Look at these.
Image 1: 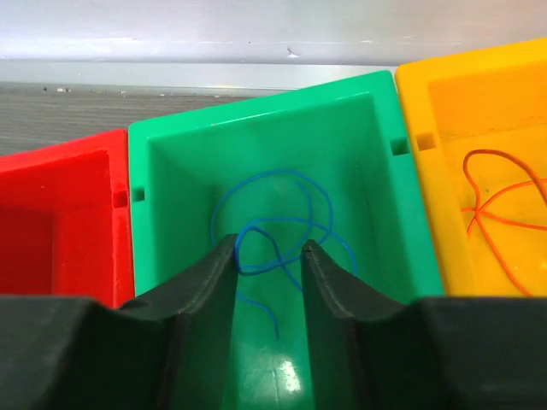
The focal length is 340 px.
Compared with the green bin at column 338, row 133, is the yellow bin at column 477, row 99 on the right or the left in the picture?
Right.
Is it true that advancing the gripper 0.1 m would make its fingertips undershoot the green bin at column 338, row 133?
Nope.
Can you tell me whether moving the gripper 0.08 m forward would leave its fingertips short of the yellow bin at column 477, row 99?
Nope.
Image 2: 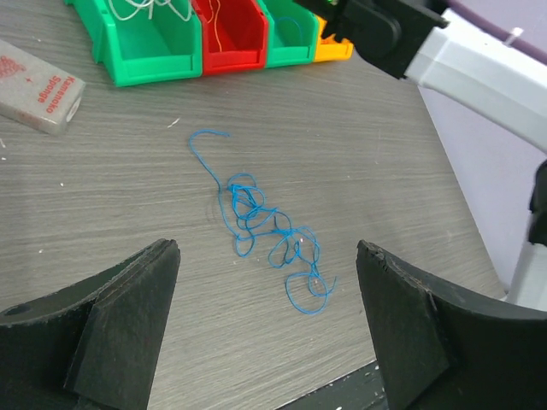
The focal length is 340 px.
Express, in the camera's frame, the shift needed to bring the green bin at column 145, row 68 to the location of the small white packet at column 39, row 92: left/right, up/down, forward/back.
0.086 m to the left, 0.051 m down and 0.065 m back.
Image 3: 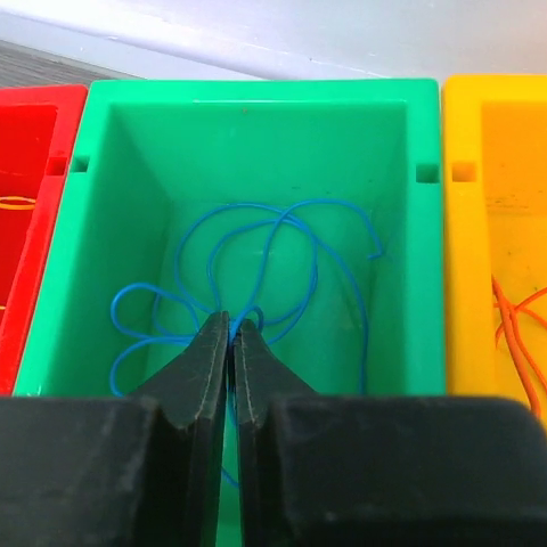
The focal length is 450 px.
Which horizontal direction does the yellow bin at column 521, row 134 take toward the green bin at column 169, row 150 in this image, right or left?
Left.
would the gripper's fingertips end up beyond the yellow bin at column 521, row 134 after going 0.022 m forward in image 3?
Nope.
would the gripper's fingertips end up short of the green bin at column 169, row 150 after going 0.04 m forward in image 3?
Yep.
